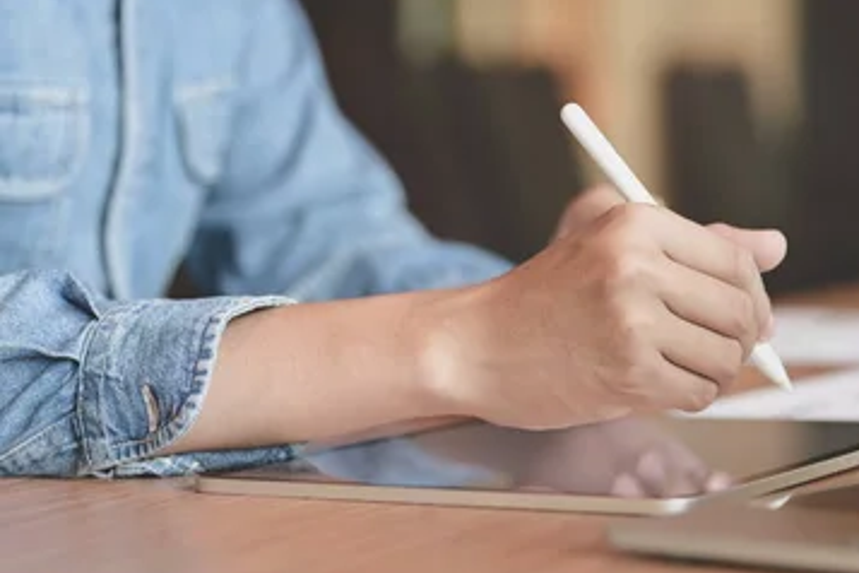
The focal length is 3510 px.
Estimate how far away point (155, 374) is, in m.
1.326
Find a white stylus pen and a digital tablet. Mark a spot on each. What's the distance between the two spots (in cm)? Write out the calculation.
White stylus pen: pixel (646, 198), depth: about 132.5 cm
Digital tablet: pixel (578, 461), depth: about 130.2 cm
Difference in the image plane: about 10.1 cm
Depth difference = 132.5 - 130.2 = 2.3 cm
Total distance = sqrt(difference in the image plane^2 + depth difference^2) = sqrt(10.1^2 + 2.3^2) = 10.4 cm
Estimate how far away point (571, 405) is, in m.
1.282
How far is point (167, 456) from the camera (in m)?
1.324
